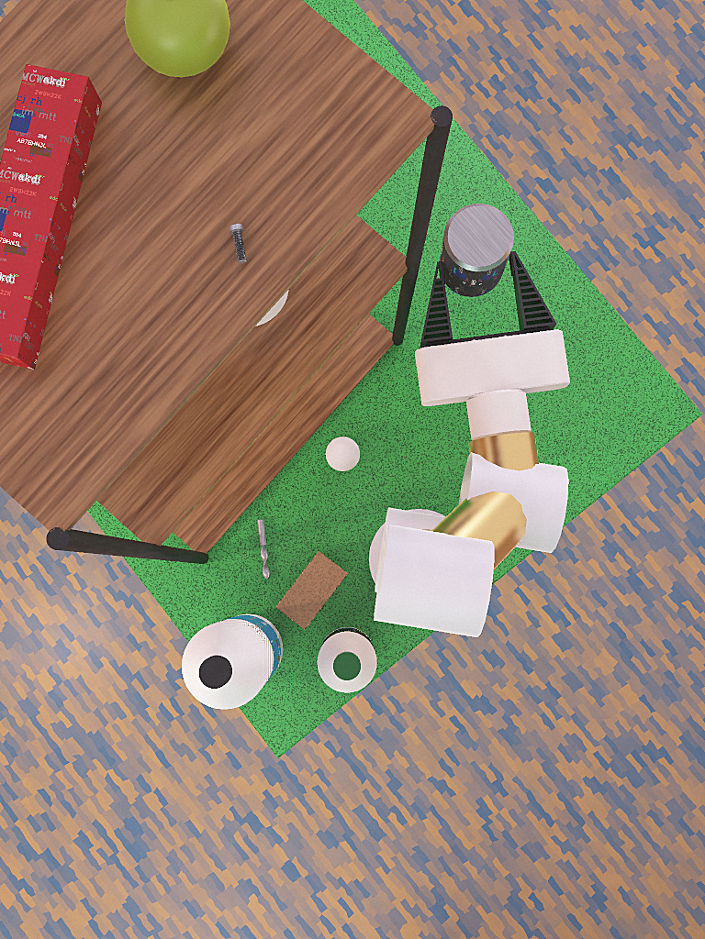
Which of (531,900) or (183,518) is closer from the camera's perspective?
(183,518)

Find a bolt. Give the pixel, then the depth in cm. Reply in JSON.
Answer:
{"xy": [238, 241], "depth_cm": 65.6}

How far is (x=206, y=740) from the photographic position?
201.9cm

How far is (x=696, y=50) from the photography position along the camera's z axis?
2.18m

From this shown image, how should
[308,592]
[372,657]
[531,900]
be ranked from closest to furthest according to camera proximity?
[372,657], [308,592], [531,900]

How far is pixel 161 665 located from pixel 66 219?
150.3cm

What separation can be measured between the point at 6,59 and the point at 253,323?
0.25m

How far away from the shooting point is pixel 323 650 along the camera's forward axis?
44.78 inches

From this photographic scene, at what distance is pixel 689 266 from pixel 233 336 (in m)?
1.70

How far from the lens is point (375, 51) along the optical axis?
1347 millimetres

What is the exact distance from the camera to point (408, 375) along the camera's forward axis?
4.267ft

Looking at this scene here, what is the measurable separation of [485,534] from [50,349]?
497 mm

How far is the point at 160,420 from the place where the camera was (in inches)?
25.61

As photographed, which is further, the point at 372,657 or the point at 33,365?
the point at 372,657

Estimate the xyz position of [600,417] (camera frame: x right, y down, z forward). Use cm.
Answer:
(31.8, -6.6, 129.5)

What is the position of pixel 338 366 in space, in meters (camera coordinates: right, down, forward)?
(-0.018, -0.132, 1.293)

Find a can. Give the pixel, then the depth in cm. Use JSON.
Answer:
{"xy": [475, 249], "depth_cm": 106.5}

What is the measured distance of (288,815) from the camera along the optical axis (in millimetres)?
2003

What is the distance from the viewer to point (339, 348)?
4.249ft
